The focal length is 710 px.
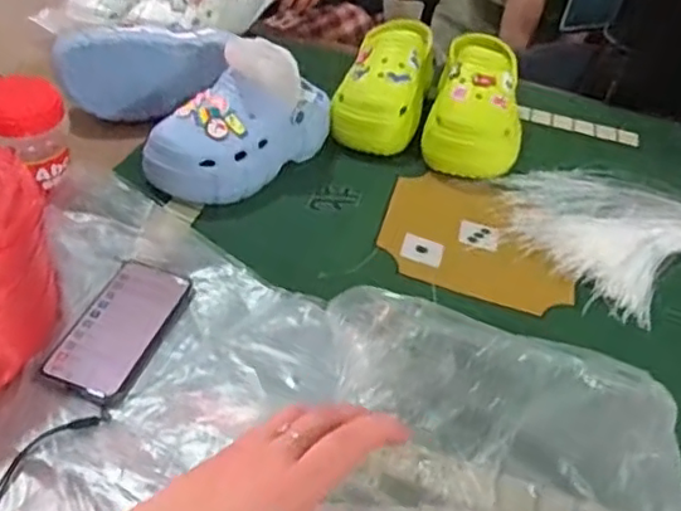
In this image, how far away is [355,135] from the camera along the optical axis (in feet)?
3.074

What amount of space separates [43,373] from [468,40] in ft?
2.403

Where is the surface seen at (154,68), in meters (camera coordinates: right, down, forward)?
(-0.242, -0.241, 0.904)

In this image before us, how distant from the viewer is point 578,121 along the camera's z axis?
1.104 meters

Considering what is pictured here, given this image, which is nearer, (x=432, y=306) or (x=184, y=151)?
(x=432, y=306)

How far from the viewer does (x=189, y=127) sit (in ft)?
2.596

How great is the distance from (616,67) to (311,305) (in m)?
0.795

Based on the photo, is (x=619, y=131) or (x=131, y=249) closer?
(x=131, y=249)

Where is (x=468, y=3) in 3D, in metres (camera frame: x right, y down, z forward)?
(0.410, -0.824, 2.391)

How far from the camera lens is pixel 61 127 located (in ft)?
2.324

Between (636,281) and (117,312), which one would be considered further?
(636,281)

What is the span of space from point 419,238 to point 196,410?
34.9 centimetres

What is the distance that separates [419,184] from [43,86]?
45.4 cm

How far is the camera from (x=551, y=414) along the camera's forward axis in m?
0.593

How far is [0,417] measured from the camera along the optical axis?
0.542 metres

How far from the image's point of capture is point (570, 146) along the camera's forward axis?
106.1 cm

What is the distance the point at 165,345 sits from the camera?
640mm

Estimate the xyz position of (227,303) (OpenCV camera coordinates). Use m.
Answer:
(-0.113, 0.048, 0.690)

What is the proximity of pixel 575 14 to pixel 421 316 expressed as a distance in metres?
1.747

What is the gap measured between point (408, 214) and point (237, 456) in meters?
0.515

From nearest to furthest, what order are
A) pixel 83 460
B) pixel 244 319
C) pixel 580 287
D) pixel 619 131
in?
pixel 83 460 < pixel 244 319 < pixel 580 287 < pixel 619 131

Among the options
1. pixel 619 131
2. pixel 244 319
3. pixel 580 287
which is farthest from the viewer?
pixel 619 131

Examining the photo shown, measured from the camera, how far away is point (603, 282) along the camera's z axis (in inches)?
31.03
